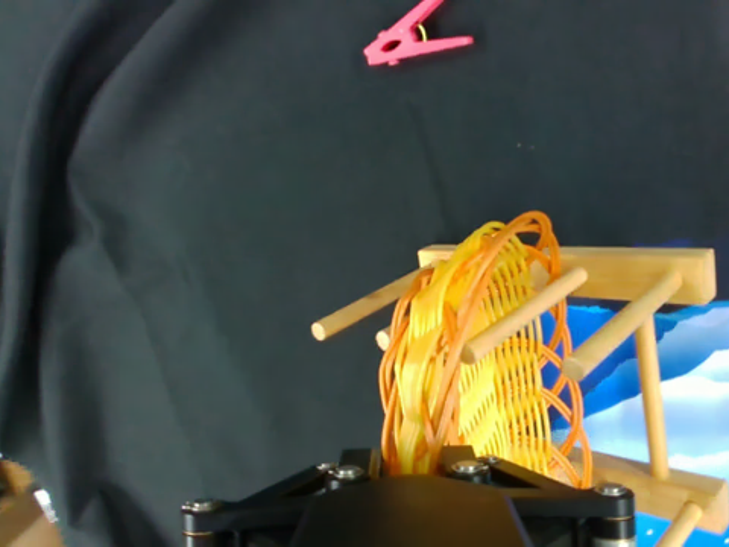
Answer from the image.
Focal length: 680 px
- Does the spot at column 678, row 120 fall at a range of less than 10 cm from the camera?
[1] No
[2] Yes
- 1
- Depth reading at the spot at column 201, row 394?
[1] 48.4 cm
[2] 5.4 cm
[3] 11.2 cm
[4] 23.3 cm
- 1
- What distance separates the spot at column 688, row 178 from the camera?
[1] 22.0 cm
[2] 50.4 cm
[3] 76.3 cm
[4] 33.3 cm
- 4
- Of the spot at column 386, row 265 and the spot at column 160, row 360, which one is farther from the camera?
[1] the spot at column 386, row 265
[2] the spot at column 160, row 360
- 2
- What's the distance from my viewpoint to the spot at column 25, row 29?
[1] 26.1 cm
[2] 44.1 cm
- 2
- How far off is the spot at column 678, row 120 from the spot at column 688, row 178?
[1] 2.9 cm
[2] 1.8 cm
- 1
